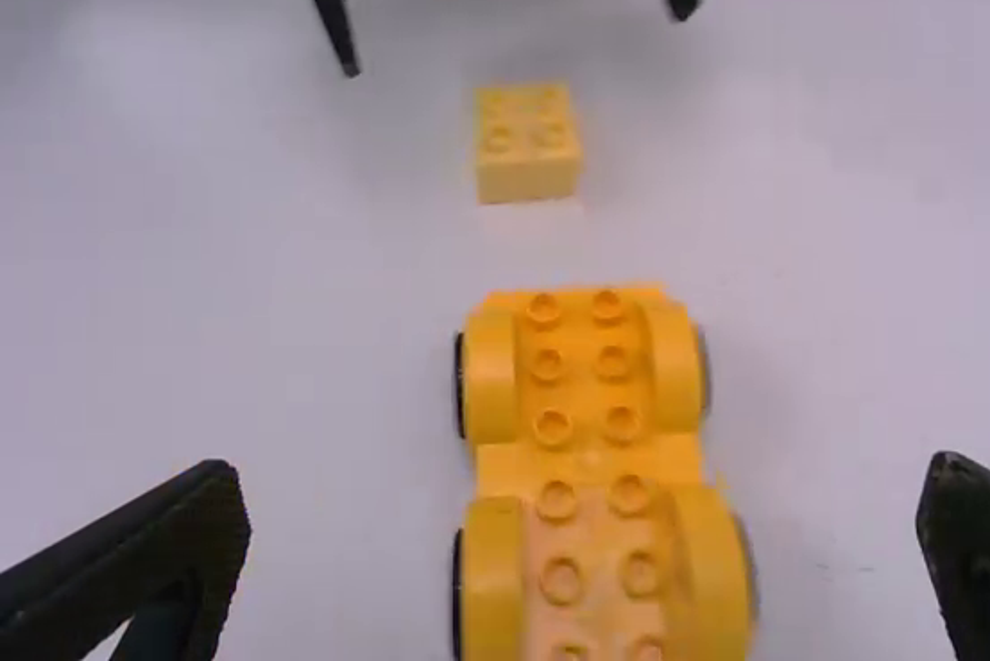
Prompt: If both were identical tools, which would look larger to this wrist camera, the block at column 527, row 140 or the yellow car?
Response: the yellow car

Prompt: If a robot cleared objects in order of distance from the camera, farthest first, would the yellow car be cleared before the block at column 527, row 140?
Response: no

